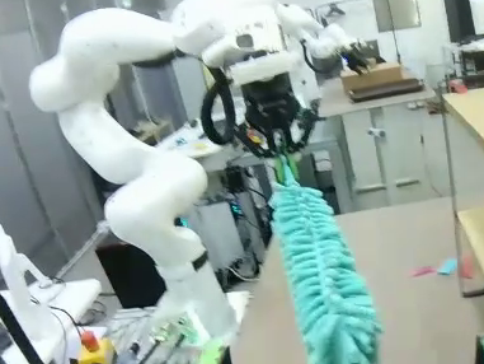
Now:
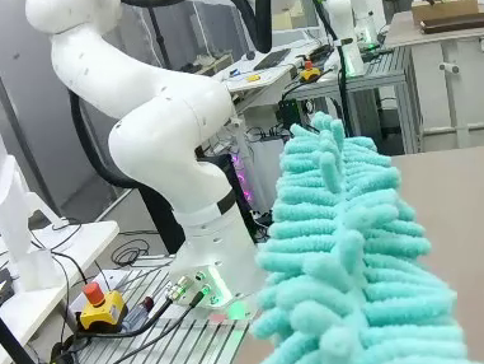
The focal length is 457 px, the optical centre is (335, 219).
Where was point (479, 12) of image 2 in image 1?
[403, 78]
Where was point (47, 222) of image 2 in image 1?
[34, 280]
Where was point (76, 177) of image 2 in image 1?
[29, 240]
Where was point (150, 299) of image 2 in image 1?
[137, 344]
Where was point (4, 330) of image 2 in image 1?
[39, 363]
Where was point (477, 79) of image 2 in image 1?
[403, 139]
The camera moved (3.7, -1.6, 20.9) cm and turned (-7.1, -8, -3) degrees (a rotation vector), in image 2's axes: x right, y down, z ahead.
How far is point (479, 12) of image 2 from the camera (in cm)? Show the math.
Same point in image 1: (403, 78)
Lens distortion: too large to triangulate
Depth ~ 196.3 cm
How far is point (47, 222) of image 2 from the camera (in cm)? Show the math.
Same point in image 1: (34, 280)
Lens distortion: too large to triangulate
Depth ~ 102.8 cm
